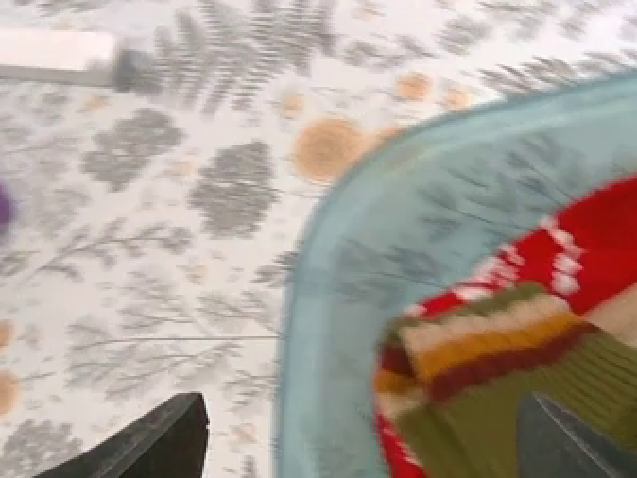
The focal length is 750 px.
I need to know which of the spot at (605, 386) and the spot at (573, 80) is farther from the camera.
spot at (573, 80)
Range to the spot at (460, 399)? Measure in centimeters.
23.5
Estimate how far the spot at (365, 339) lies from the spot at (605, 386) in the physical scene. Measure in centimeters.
15.8
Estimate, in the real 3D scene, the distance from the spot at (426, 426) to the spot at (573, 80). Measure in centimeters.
21.0
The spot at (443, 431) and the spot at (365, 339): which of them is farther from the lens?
spot at (365, 339)
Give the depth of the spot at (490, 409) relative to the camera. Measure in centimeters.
23.2
